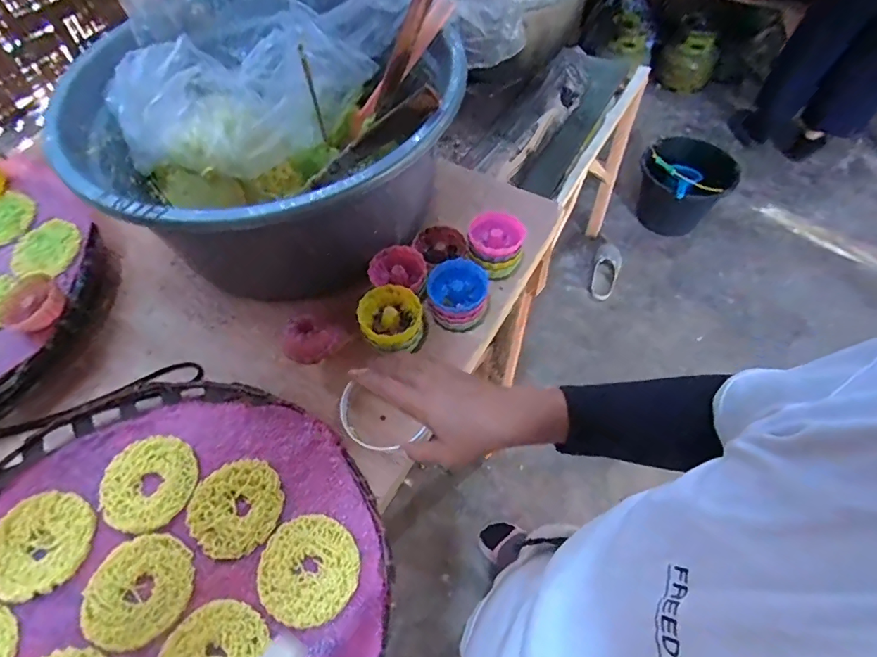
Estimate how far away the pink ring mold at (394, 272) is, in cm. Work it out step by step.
Opposite edges: (367, 270), (428, 270)
Real span ~ 6.8 cm
Apparent span = 428 - 367 = 61 px
Focal length ~ 470 px
Distance from the camera = focal length * real span / apparent span = 470 * 6.8 / 61 = 52.4 cm
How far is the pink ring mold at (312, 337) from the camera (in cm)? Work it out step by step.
Opposite edges: (282, 339), (349, 339)
Real span ~ 7.1 cm
Apparent span = 349 - 282 = 67 px
Distance from the camera = focal length * real span / apparent span = 470 * 7.1 / 67 = 49.8 cm
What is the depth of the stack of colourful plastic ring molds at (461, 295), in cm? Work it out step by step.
Opposite edges: (457, 258), (457, 332)
Real span ~ 8.0 cm
Apparent span = 332 - 258 = 74 px
Distance from the camera = focal length * real span / apparent span = 470 * 8.0 / 74 = 50.8 cm
